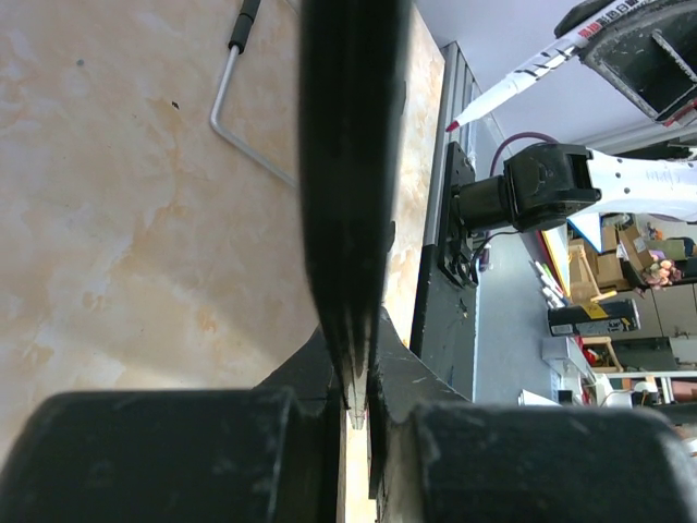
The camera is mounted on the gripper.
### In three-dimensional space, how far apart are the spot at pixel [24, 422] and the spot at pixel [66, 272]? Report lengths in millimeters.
about 58 mm

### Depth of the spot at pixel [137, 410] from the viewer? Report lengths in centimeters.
about 3.4 cm

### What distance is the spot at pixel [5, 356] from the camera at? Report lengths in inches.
about 6.1 in

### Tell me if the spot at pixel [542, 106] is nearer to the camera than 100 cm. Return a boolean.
true

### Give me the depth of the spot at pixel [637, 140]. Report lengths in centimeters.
about 74.3 cm

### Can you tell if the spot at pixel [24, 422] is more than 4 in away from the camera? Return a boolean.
true

